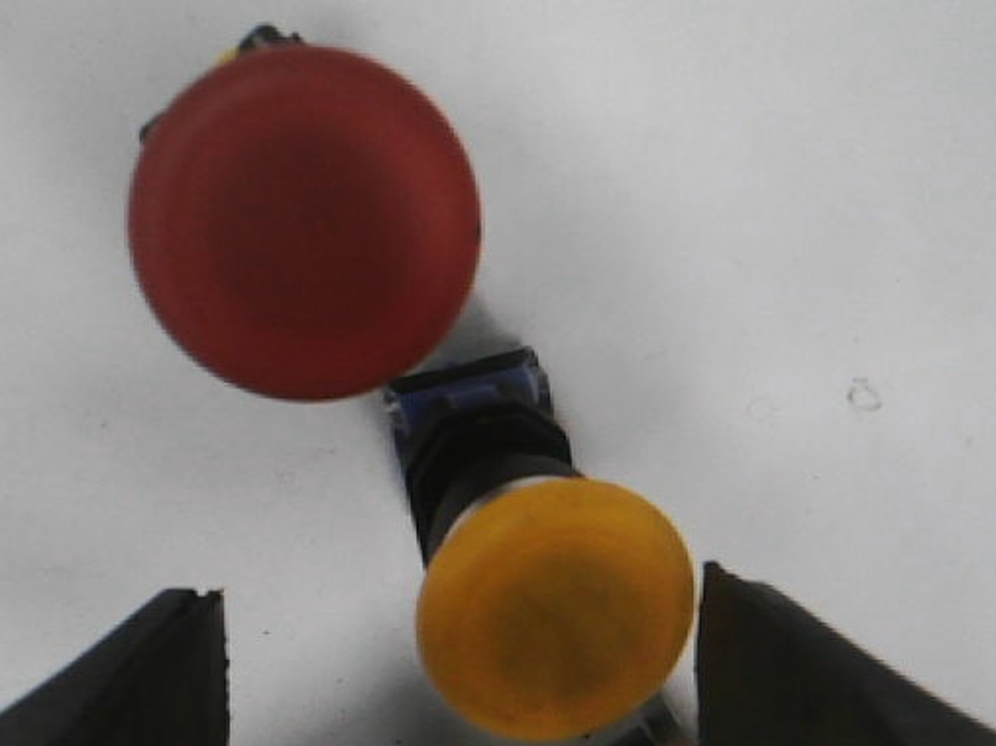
[request] Looking at the red button @ column 305, row 216, how wide is it? I need it in millimetres. Write numbers in words.
[reply] Thirty-seven millimetres
[request] Along the viewing direction, how far away is the yellow button @ column 558, row 597? I need it in millimetres. Write numbers in words.
[reply] One hundred twenty-five millimetres
[request] Could a parallel gripper set to 20 millimetres close around the yellow button @ column 558, row 597?
[reply] No
[request] Find the distance between the red button @ column 305, row 216 and the camera. I need it in millimetres. Write numbers in words.
[reply] One hundred three millimetres
